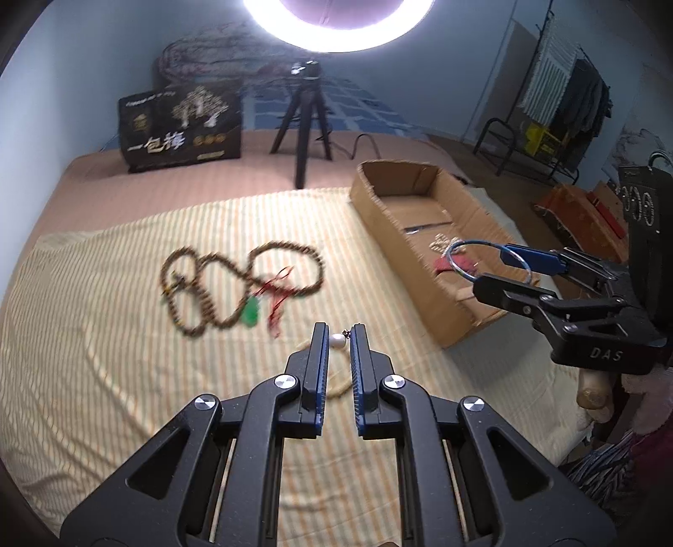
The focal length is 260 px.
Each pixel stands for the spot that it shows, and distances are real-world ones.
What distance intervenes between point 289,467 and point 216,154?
47.0 centimetres

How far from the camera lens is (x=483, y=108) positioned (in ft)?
5.508

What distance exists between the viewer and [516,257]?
0.176 m

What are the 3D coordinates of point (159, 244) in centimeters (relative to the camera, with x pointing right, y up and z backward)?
(-22.0, 2.6, -26.7)

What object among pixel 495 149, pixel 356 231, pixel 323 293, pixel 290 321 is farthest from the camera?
pixel 495 149

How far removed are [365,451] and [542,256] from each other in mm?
218

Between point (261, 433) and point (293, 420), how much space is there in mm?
13

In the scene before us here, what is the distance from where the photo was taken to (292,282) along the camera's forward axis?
27.4 centimetres

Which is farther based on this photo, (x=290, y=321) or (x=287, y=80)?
(x=287, y=80)

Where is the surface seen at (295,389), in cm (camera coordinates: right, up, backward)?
(-1.2, -3.8, -7.2)

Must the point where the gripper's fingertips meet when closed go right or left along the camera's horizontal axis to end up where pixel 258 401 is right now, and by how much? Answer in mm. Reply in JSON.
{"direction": "left", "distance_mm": 22}

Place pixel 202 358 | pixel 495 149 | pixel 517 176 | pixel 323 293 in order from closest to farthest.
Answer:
pixel 202 358, pixel 323 293, pixel 517 176, pixel 495 149

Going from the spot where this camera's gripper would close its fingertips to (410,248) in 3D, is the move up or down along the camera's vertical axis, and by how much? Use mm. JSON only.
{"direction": "up", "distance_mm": 52}

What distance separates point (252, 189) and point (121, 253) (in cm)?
21.7

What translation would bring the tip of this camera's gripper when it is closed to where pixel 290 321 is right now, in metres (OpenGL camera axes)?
(-0.045, -0.019, -0.114)

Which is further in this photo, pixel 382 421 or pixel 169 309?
pixel 169 309

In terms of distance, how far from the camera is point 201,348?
20.8 cm

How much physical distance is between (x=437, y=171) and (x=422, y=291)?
0.828 feet

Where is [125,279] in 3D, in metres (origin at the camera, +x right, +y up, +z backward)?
(-0.244, -0.016, -0.226)

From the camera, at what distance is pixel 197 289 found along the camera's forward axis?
0.238m

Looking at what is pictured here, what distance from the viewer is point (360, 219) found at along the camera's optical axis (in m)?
0.362

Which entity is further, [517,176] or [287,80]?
[517,176]

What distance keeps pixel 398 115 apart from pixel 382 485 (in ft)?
3.569

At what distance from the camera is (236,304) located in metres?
0.244

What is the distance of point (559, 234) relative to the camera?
1229 millimetres

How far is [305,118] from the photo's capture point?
1.151ft

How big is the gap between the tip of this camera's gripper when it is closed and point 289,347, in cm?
11.4
